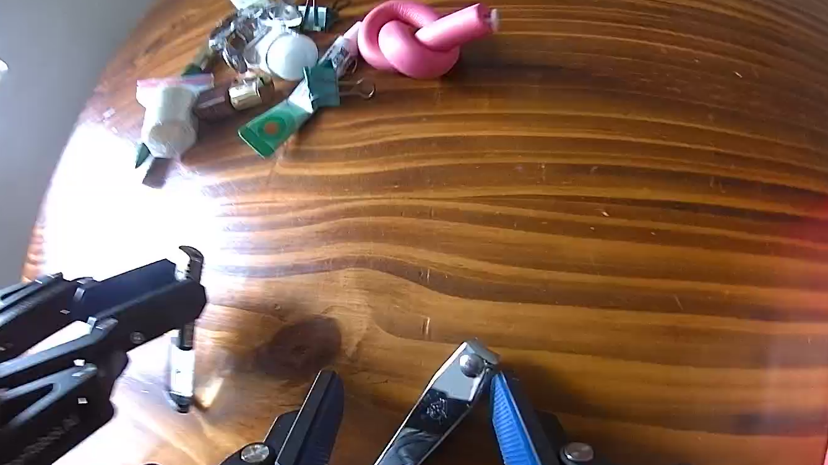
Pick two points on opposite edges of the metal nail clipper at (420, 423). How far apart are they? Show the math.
Real size ≈ 1.4 cm
Edge pixels: (408, 413), (442, 442)
Size in pixels = √((442 - 408)² + (442 - 413)²) = 45 px
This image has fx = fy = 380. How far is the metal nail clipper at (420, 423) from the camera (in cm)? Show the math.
Distance from the camera = focal length · real size / size in pixels = 380 · 1.4 / 45 = 11.8 cm
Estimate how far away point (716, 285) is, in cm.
10.4
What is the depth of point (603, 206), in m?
0.12
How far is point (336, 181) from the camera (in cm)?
16.3
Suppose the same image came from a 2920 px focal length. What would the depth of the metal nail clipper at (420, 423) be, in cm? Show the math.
Distance from the camera = focal length · real size / size in pixels = 2920 · 1.4 / 45 = 90.8 cm
